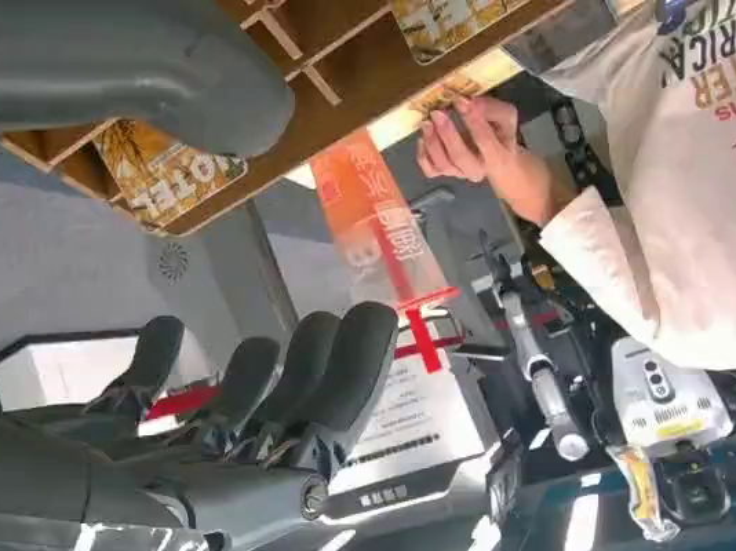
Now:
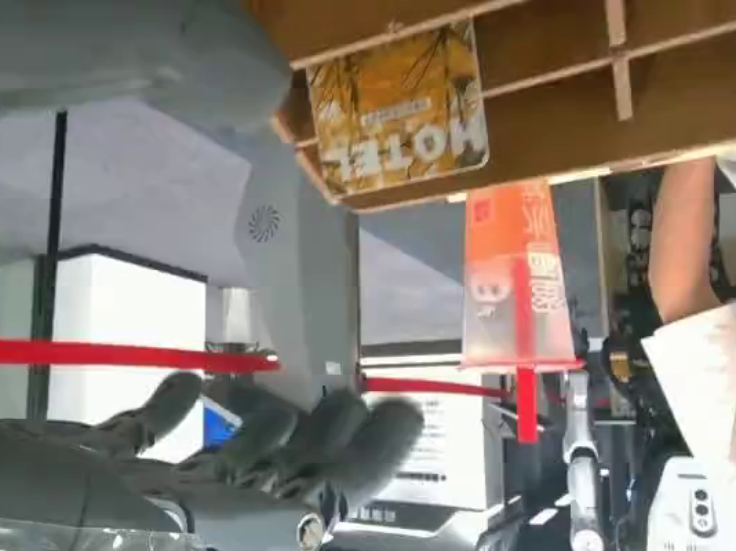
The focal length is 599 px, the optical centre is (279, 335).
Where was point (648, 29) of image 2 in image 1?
[314, 43]
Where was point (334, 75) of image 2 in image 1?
[115, 139]
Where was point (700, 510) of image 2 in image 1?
[655, 379]
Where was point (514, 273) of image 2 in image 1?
[375, 233]
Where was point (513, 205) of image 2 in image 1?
[352, 177]
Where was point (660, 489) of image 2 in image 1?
[615, 373]
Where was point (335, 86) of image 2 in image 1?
[119, 147]
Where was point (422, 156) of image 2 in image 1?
[201, 179]
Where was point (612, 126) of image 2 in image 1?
[334, 109]
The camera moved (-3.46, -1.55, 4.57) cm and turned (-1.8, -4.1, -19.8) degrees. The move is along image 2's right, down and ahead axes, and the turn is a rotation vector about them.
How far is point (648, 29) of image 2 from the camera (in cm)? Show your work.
Same point in image 1: (314, 43)
Lens distortion: small
With the camera's turn undone = (314, 43) rotated by (1.8, 4.1, 19.8) degrees = (461, 53)
Disparity in x = 461 - 648 = -187 px
Pixels from centre = 461 - 279 = 182 px
Depth = (focal length * move right - pixels from centre * move ahead) / disparity = (599 * (-3.46) - 182 * 4.57) / (-187) = (-2072.54 - 831.74) / (-187) = -2904.28 / (-187) = 15.5 cm
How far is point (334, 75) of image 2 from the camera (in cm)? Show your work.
Same point in image 1: (115, 139)
Lens distortion: small
With the camera's turn undone = (115, 139) rotated by (1.8, 4.1, 19.8) degrees = (236, 84)
Disparity in x = 236 - 334 = -98 px
Pixels from centre = 236 - 279 = -43 px
Depth = (focal length * move right - pixels from centre * move ahead) / disparity = (599 * (-3.46) - (-43) * 4.57) / (-98) = (-2072.54 - (-196.51)) / (-98) = -1876.03 / (-98) = 19.1 cm
